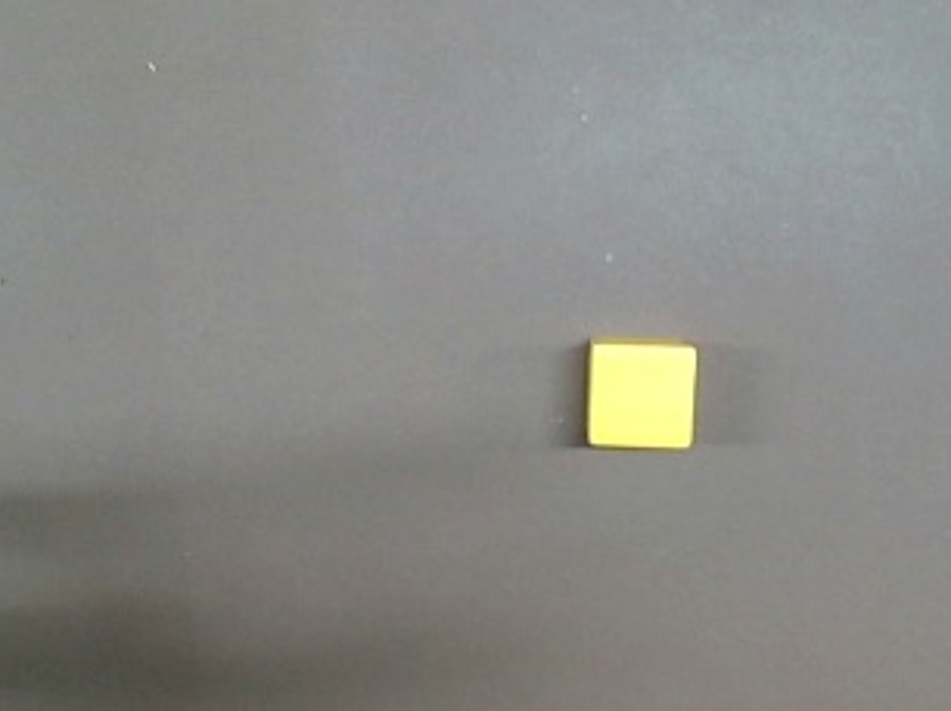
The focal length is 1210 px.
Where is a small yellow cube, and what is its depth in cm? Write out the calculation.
Pixel: (638, 380)
Edges: (587, 392), (693, 397)
Size in pixels = √((693 − 587)² + (397 − 392)²) = 106 px
True size ≈ 5.2 cm
Distance from the camera = focal length × true size ÷ size in pixels = 1210 × 5.2 ÷ 106 = 59.4 cm
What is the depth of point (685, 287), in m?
0.619
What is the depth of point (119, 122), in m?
0.600
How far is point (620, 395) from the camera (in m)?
0.598
